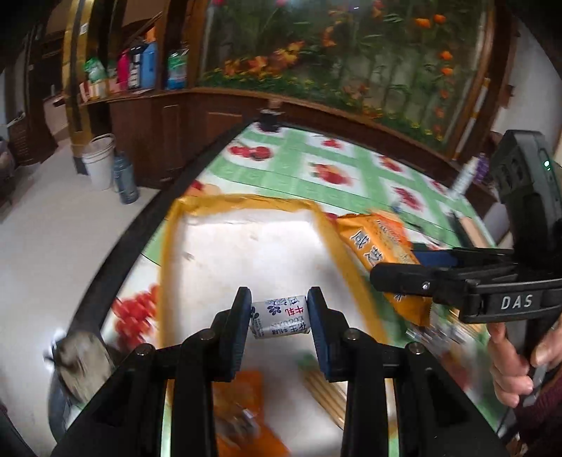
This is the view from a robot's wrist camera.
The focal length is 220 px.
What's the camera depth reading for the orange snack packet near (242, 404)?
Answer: 0.133 m
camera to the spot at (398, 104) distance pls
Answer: 1.049 m
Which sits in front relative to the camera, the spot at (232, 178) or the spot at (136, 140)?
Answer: the spot at (232, 178)
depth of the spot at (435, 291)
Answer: 0.096 m
